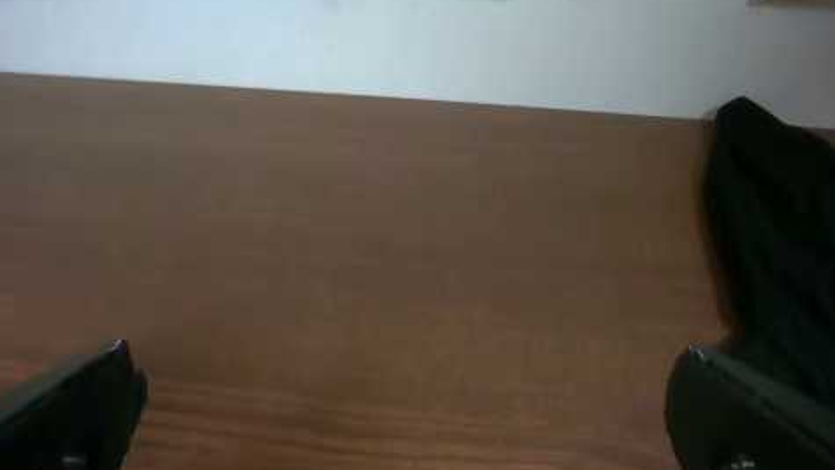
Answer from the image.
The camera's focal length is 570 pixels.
Along the line the hand is pointing, how far ahead of the fingertips does the limp black garment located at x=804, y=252 lie? Tell me briefly.
0.256 m or so.
Which way, and how far, should the hand shift sideways to be centered on the limp black garment? Tell me briefly.
It's 0.272 m right.
